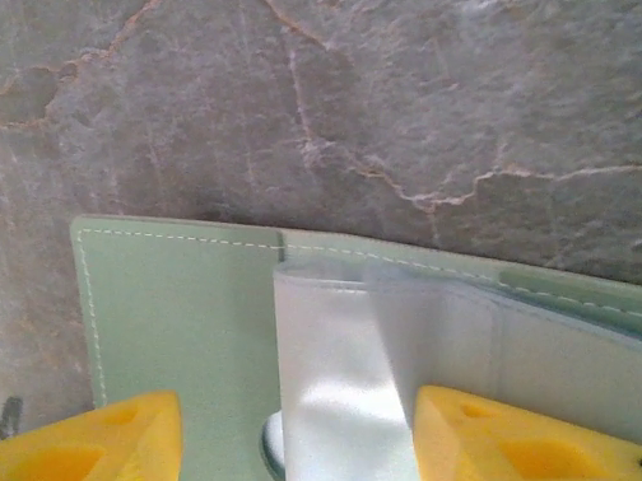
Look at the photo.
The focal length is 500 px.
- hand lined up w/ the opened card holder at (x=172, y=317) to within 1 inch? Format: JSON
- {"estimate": false}
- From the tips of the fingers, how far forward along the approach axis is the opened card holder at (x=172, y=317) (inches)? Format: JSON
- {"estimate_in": 1.8}
